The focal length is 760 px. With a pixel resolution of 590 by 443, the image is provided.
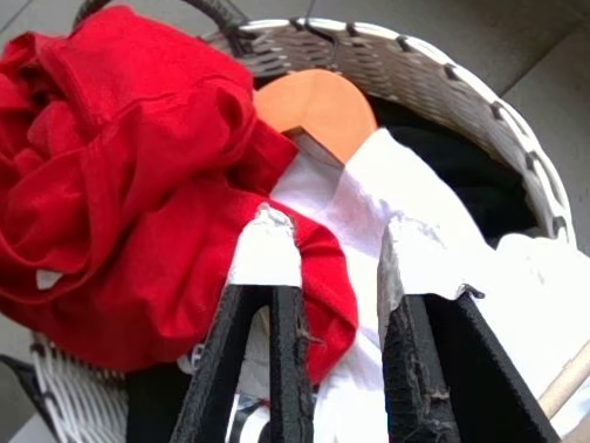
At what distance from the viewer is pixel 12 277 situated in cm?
45.9

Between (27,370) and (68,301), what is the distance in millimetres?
196

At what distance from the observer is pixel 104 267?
439 mm

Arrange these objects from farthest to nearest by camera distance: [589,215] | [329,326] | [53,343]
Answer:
[589,215] > [53,343] > [329,326]

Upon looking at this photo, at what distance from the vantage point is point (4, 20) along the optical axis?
108.4 centimetres

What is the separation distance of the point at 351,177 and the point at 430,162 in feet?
0.217

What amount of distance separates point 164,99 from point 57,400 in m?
0.220

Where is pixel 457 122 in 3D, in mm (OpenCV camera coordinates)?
(104, -63, 496)

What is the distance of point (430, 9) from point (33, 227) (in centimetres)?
56.8

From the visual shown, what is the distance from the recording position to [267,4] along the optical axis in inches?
36.81

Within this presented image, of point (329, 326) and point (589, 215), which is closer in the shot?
point (329, 326)

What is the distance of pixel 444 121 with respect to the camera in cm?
51.3

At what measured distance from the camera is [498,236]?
1.570 feet

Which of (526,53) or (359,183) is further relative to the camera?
(526,53)

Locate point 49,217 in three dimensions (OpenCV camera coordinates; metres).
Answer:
(-0.136, -0.002, 0.422)

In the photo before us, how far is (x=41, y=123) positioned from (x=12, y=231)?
0.065 m

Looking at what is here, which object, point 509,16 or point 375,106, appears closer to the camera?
point 375,106

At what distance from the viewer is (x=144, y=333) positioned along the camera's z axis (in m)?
0.448

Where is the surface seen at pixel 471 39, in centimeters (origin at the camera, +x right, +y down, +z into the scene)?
(18.7, -19.1, 82.6)

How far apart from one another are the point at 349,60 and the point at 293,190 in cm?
10.0

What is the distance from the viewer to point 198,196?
44.4 centimetres

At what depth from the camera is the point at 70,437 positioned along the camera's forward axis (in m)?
0.489

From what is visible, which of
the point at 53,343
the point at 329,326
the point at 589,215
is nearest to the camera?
the point at 329,326
